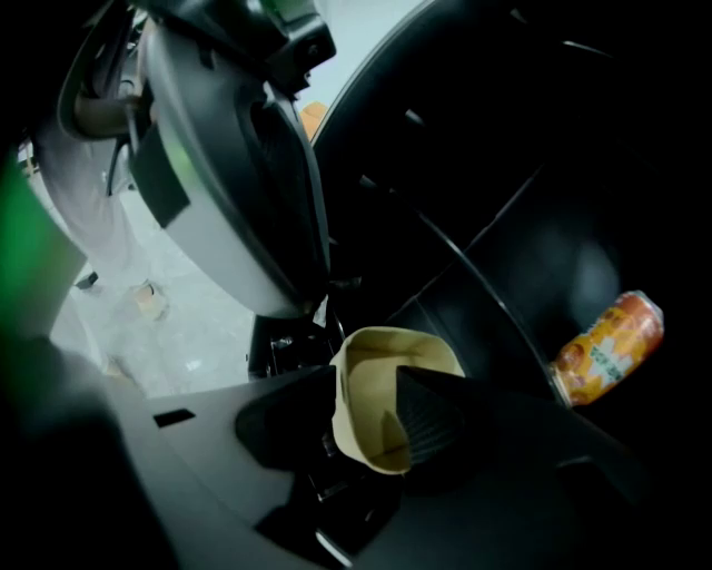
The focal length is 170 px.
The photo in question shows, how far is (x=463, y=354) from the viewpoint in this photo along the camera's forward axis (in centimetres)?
26.5

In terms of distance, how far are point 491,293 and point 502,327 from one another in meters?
0.061

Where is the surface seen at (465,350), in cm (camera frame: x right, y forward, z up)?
(19.3, 26.3, -11.9)

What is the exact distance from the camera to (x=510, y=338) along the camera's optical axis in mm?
207

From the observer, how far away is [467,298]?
276 mm

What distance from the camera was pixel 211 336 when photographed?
1.508ft

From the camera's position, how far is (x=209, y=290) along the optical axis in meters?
0.549

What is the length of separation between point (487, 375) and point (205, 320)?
2.692 ft

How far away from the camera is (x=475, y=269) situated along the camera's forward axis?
0.270 m

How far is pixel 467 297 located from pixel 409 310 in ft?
0.441

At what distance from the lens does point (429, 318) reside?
1.097 ft

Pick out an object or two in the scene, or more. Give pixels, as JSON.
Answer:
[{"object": "container", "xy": [384, 346]}]

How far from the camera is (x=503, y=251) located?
232 millimetres

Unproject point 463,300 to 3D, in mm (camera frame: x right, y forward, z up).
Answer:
(194, 282, -29)
